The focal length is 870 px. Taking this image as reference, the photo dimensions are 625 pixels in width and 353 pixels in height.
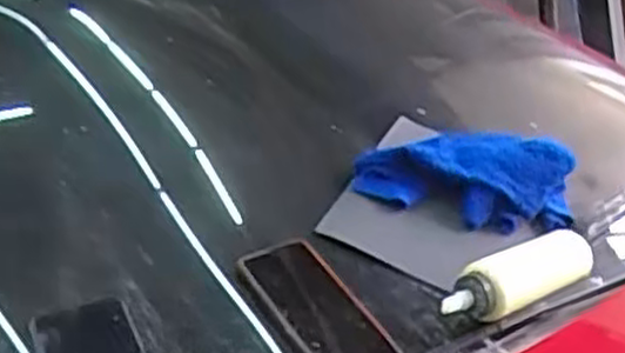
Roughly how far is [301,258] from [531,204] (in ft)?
0.96

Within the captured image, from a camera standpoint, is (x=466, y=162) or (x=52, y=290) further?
(x=466, y=162)

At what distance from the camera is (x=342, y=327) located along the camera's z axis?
790 mm

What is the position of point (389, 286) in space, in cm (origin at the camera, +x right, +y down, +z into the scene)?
(7.5, 10.6, 84.8)

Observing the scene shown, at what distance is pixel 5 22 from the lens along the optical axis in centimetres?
197.8

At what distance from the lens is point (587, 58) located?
2540 mm

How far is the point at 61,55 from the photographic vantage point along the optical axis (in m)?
2.07

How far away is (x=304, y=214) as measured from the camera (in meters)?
1.23

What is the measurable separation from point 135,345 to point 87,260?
0.436 ft

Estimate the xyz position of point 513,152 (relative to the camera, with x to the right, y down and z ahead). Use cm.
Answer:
(23.5, -2.8, 99.6)

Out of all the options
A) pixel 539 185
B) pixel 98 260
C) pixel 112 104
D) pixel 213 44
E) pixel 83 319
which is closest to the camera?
pixel 83 319

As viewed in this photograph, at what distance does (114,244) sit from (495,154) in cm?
43.4

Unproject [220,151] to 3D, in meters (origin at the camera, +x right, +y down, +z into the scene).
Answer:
(-0.131, -0.037, 1.247)

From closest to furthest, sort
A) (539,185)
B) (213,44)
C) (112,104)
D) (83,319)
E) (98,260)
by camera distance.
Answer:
(83,319) → (98,260) → (539,185) → (213,44) → (112,104)

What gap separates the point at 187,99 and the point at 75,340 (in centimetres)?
60.5

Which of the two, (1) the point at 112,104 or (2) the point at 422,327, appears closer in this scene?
(2) the point at 422,327

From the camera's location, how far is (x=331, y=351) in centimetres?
77.1

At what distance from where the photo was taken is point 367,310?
80.9 centimetres

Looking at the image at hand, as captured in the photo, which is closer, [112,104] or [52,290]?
[52,290]

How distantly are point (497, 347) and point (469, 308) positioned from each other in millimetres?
56

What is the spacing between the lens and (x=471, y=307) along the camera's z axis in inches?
30.74

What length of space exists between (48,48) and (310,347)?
1.50 meters

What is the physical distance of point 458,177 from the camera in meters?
0.97
